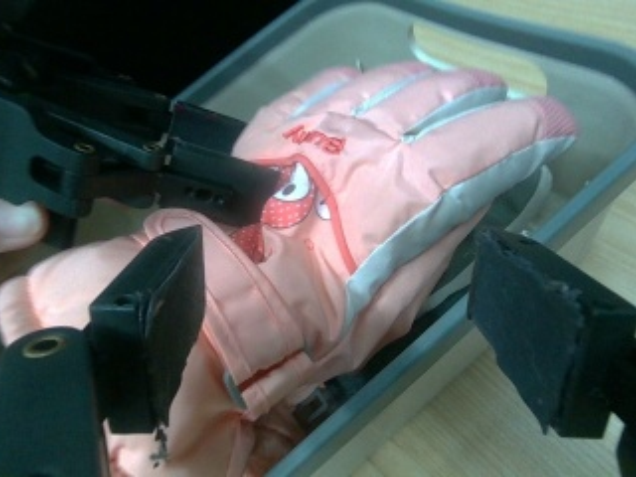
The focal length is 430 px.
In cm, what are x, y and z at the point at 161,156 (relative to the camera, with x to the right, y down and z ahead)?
(-4.7, -2.5, 12.7)

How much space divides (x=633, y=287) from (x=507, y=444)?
9.0 cm

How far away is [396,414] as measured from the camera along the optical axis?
16.8 cm

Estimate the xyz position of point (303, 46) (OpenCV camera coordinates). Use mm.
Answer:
(-9, -114, 257)

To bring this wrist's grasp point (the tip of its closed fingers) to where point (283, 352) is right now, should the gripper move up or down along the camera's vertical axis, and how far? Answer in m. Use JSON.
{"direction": "down", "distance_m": 0.028}

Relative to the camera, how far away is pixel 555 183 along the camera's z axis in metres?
0.221

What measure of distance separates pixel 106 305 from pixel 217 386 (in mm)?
70

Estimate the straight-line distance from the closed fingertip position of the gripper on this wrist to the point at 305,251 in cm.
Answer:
3.9

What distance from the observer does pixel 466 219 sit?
0.533 feet

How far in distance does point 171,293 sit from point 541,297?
2.58 inches

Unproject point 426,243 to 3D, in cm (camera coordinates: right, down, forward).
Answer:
(3.9, 0.2, 15.8)

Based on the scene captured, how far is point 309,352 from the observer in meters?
0.144

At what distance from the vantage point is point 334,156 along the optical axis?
0.160 meters

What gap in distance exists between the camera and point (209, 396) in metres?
0.122

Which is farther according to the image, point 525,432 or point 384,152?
point 525,432

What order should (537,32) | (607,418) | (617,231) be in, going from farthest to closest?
1. (617,231)
2. (537,32)
3. (607,418)

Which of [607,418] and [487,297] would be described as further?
[487,297]

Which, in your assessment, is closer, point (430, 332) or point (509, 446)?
point (430, 332)

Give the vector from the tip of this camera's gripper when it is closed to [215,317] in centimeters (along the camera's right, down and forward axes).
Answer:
(-3.4, 1.6, 1.8)

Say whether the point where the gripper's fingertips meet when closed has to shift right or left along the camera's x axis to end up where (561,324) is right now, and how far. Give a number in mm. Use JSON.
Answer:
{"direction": "right", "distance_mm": 37}

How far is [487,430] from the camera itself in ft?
0.605

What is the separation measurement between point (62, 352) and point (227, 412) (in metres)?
0.078

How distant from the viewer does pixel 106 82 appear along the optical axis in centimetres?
17.5

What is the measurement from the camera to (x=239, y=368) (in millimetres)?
130

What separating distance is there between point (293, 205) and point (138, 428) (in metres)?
0.097

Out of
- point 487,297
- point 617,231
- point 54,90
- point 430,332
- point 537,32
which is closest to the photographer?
point 487,297

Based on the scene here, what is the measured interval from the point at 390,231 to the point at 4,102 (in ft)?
0.390
